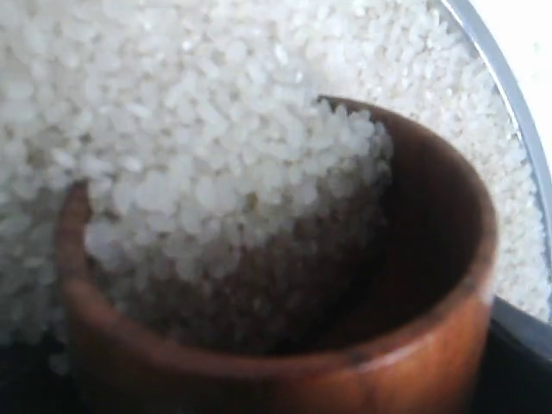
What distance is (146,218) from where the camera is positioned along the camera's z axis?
8.0 cm

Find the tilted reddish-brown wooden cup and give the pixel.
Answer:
[414,361]

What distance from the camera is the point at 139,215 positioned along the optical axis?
0.261 ft

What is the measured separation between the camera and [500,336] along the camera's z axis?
7.5 centimetres
